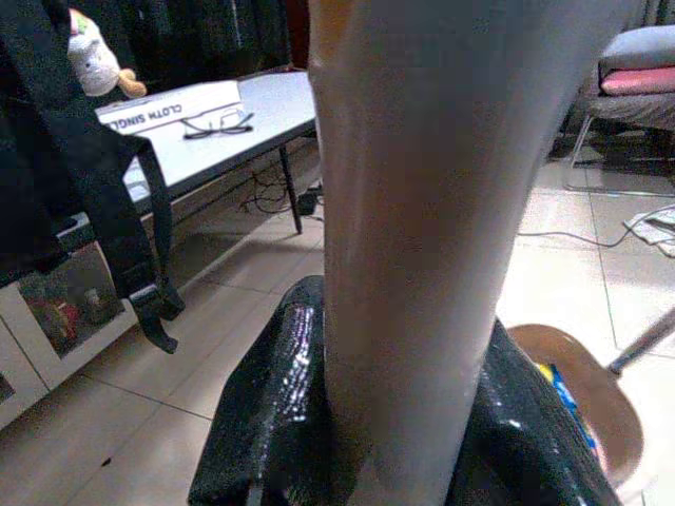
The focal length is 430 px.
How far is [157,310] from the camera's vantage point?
0.453m

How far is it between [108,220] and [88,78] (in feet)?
0.685

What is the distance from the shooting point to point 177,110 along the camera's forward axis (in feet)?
3.102

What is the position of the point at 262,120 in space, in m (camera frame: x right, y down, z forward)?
(-0.146, -0.254, 0.825)

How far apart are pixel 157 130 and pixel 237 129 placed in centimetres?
20.7

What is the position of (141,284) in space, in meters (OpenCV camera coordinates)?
(-0.201, 0.030, 0.442)

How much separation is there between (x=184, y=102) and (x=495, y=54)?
1.032 m

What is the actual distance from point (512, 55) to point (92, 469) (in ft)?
3.769

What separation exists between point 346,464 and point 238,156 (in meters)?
0.623

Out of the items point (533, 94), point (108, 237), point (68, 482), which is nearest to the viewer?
point (533, 94)

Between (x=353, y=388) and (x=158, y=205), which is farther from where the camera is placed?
(x=158, y=205)

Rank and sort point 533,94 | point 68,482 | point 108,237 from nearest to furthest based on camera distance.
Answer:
point 533,94 < point 108,237 < point 68,482

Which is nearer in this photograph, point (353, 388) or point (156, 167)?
point (353, 388)

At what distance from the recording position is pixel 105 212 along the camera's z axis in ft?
1.348

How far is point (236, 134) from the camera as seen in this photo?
2.481ft

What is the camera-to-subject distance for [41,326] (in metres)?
1.075

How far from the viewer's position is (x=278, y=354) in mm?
63

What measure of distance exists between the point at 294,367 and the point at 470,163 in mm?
36

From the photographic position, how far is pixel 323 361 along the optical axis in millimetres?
62

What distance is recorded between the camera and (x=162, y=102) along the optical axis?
93.1cm

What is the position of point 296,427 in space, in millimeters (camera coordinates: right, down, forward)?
(-5, 22, 55)

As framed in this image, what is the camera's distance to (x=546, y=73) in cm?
4.8

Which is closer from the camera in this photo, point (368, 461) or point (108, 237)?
point (368, 461)
